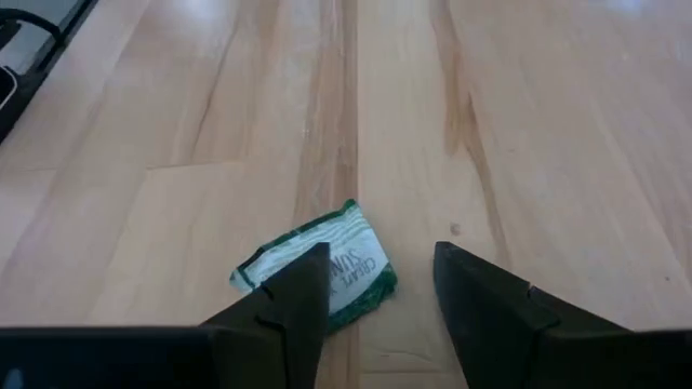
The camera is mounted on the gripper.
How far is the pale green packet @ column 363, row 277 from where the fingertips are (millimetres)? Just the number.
13
